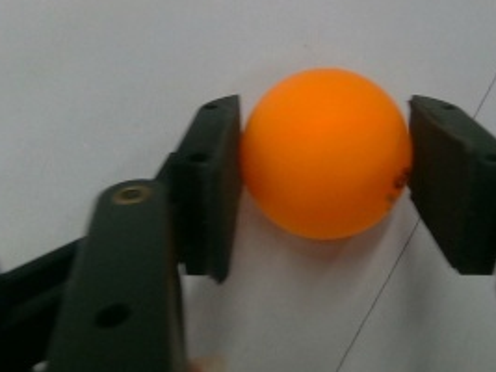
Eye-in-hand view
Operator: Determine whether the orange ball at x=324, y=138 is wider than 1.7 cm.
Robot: yes
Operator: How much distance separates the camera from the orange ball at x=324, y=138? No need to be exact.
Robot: 8 cm
